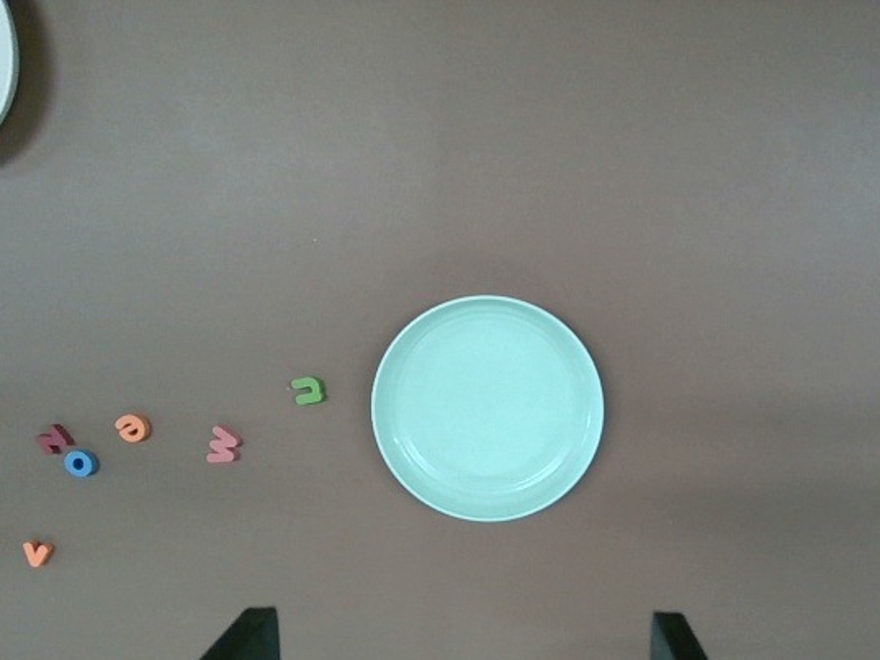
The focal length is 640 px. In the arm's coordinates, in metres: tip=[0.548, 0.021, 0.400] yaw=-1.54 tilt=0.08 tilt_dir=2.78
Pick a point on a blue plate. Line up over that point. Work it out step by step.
Blue plate: pixel (488, 393)
Spot straight below the gripper: (509, 377)
Error right in the picture ≈ -0.019 m
Error up in the picture ≈ -0.014 m
Picture right, in the arm's axes = (cos(yaw), sin(yaw)) = (cos(-1.54), sin(-1.54)) = (0.031, -1.000)
Picture up, in the arm's axes = (-sin(yaw), cos(yaw)) = (1.000, 0.031)
Move = error right × picture right + error up × picture up = -0.019 × (0.031, -1.000) + (-0.014) × (1.000, 0.031) = (-0.015, 0.019) m
Goal = tip + move = (0.548, 0.021) + (-0.015, 0.019) = (0.533, 0.040) m
Length of the move = √((-0.015)² + 0.019²) = 0.024 m
Already lined up (within 0.02 m)? 0.024 ≥ 0.02, so no
